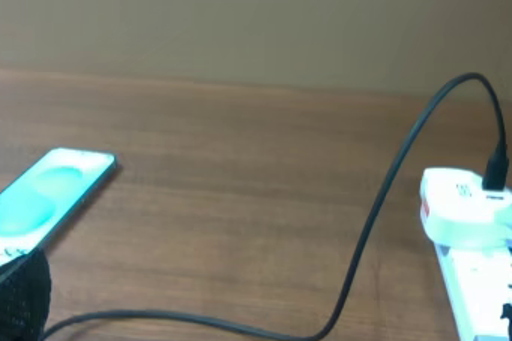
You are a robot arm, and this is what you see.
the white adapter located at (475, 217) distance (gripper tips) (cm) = 27.3
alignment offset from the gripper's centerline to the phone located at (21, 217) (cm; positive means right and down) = [-20.2, 16.3]
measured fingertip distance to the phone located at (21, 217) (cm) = 34.4
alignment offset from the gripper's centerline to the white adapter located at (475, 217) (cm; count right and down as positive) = [12.8, 13.8]
